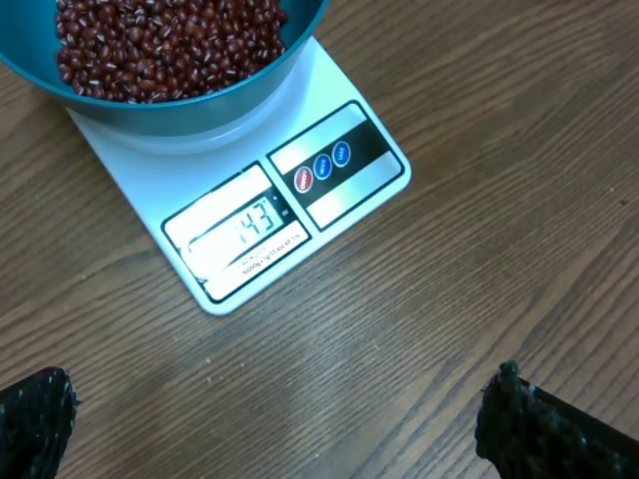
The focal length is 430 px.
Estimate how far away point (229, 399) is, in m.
0.241
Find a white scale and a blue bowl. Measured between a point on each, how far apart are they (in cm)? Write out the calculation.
White scale: at (249, 190), depth ≈ 24.9 cm
Blue bowl: at (12, 24), depth ≈ 20.4 cm
Gap across the image ≈ 13.3 cm
Depth gap = 24.9 - 20.4 = 4.5 cm
Total distance = √(gap across the image² + depth gap²) = √(13.3² + 4.5²) = 14.0 cm
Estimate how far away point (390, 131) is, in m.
0.286
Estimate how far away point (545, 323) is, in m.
0.264
